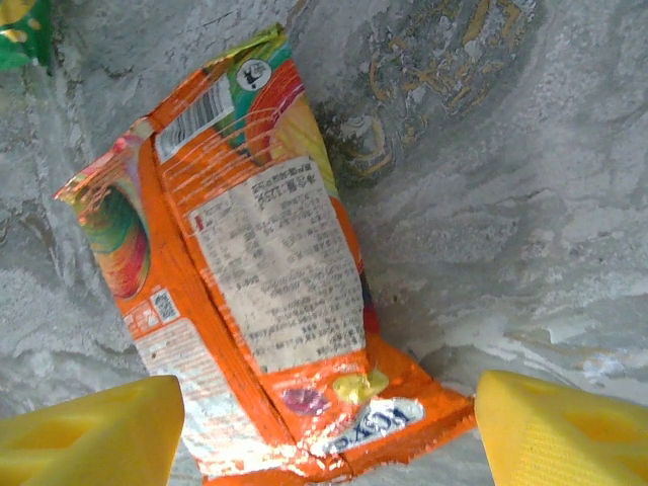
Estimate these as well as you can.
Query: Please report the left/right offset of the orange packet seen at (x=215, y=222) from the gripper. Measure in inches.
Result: left: 1.4 in
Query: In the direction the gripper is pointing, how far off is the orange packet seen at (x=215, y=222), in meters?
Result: 0.049 m
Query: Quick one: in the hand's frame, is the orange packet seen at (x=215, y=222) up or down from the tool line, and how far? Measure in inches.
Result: up: 0.9 in
